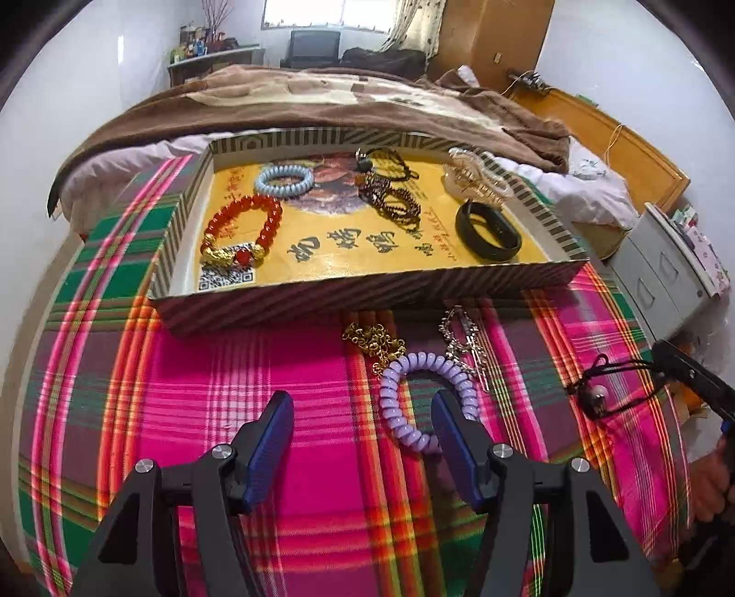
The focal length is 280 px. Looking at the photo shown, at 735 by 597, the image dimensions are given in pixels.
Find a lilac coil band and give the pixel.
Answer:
[425, 400]

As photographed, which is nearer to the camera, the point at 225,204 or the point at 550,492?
the point at 550,492

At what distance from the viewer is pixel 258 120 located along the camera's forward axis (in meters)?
0.448

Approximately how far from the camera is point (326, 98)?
65.0 centimetres

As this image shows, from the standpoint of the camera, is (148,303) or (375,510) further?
(148,303)

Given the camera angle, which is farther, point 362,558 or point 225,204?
point 225,204

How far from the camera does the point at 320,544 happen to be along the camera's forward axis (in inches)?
3.60

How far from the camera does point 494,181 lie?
247mm

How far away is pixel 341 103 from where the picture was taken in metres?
0.620

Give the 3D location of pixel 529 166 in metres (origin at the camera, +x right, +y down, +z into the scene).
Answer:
(0.468, -0.438, 0.611)

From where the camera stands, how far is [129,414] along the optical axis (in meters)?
0.104

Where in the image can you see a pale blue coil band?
(285, 180)

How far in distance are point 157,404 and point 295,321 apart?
9.0 cm

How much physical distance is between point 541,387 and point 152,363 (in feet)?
0.766

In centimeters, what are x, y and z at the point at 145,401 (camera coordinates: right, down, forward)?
(-11.5, 4.2, 11.1)

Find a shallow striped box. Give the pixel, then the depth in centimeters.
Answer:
(368, 294), 14.9 centimeters

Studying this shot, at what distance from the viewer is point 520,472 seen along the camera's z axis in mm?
64

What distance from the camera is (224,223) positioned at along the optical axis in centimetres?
19.0

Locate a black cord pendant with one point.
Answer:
(597, 395)

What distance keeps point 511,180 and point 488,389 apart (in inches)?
9.96

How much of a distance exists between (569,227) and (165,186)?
50.9 centimetres

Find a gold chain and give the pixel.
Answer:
(375,342)

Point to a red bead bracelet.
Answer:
[244, 230]
